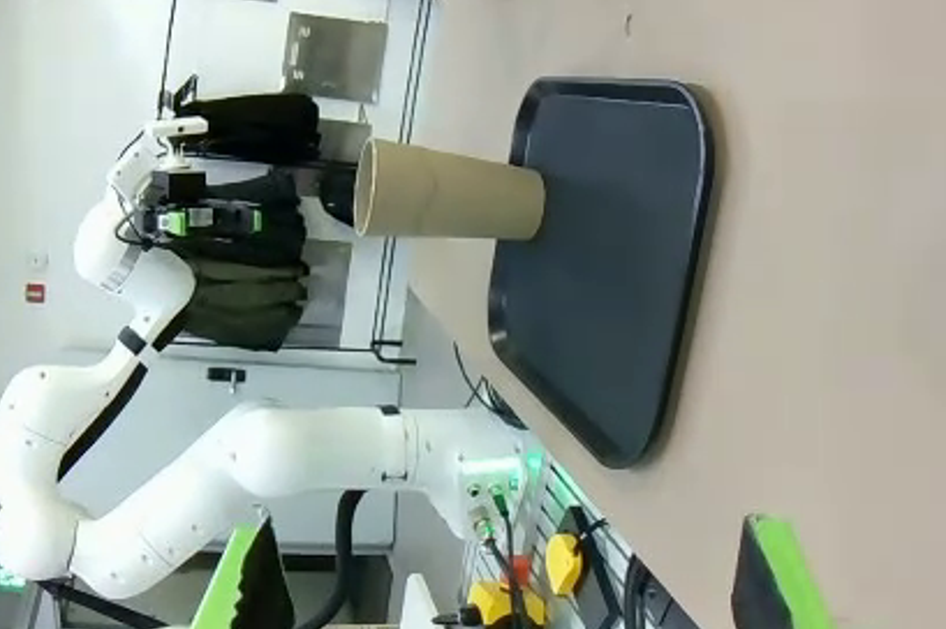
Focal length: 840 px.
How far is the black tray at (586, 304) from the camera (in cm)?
63.3
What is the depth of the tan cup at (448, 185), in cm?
72.9
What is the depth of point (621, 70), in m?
0.618
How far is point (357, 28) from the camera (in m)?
4.176
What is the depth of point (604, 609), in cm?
85.7
